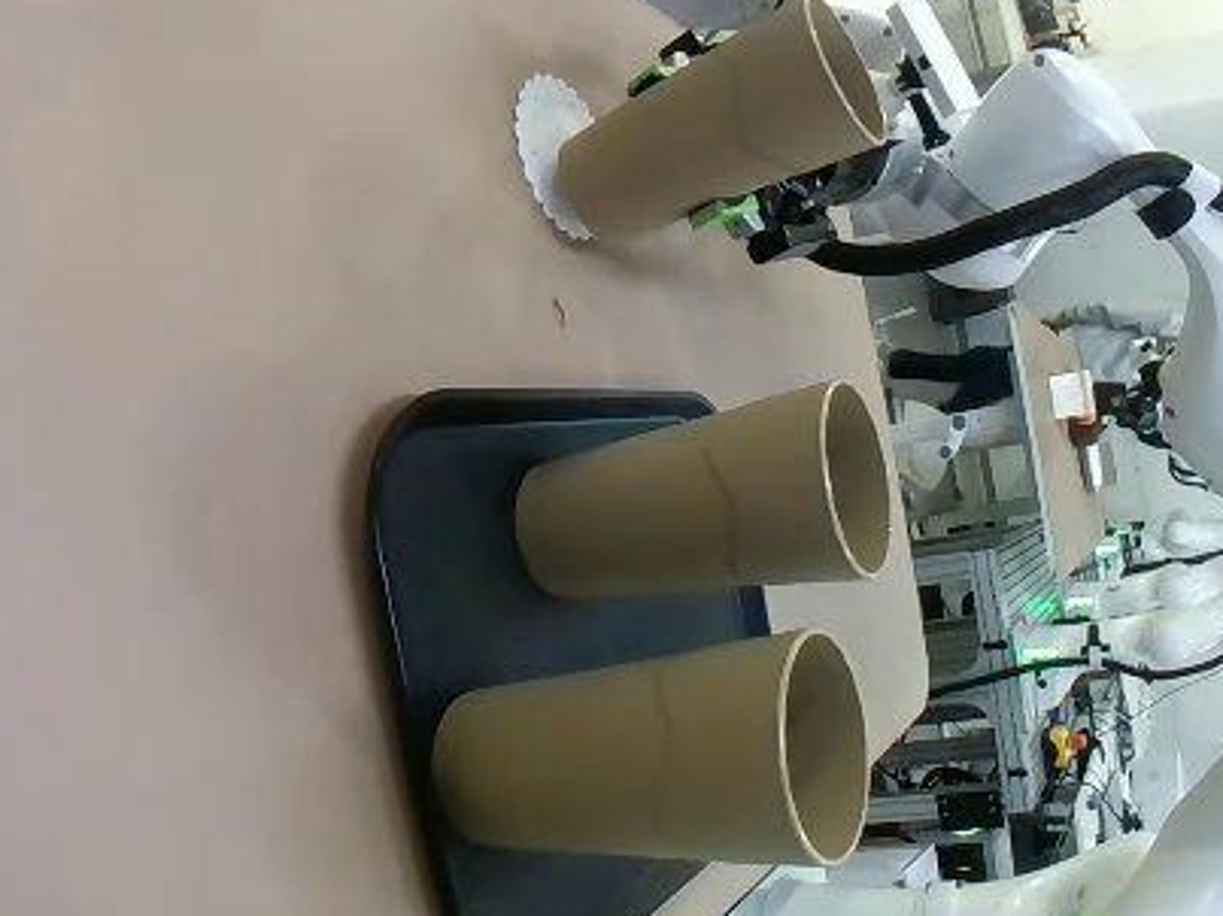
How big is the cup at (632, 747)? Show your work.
Actual size ~ 16.9 cm
Edges: (435, 747), (863, 747)
Size in pixels = 863 - 435 = 428 px
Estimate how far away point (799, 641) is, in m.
0.391
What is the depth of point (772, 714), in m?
0.359
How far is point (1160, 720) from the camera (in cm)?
426.7
